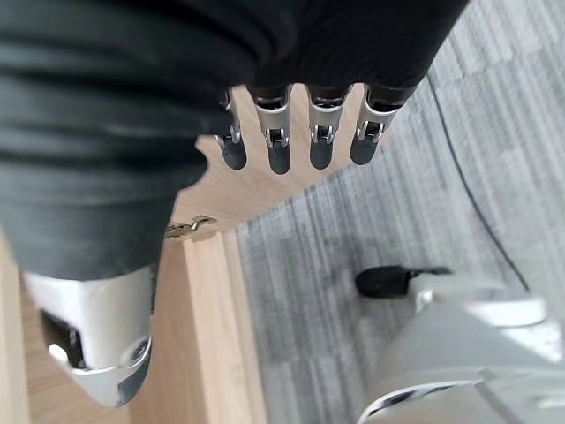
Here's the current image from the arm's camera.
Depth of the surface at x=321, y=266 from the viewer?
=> 63.4 centimetres
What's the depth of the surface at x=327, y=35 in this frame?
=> 6.2 centimetres
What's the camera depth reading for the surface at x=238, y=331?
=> 62.7 centimetres
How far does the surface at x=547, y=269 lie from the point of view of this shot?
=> 49.0 centimetres
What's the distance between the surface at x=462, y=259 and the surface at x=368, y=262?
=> 17.1 centimetres
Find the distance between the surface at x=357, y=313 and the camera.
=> 59.7 centimetres
